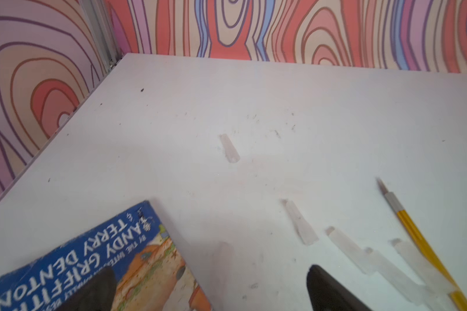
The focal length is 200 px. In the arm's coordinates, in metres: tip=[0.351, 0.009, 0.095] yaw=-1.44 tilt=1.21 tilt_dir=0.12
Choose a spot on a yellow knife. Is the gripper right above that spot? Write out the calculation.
Yellow knife: at (420, 237)
Spot straight below the gripper: (208, 302)
Gap right in the image ≈ 0.202 m
Gap up in the image ≈ 0.052 m
Image right, in the arm's axes = (cos(yaw), sin(yaw)) = (cos(-1.44), sin(-1.44)) = (0.130, -0.991)
Image up, in the arm's axes = (-sin(yaw), cos(yaw)) = (0.991, 0.130)
Move = gap right × image right + gap up × image up = 0.202 × (0.130, -0.991) + 0.052 × (0.991, 0.130) = (0.078, -0.193) m
Goal = tip + move = (0.351, 0.009) + (0.078, -0.193) = (0.429, -0.184) m
Length of the move = √(0.078² + (-0.193)²) = 0.208 m
Lined up (within 0.02 m)? 0.208 ≥ 0.02, so no
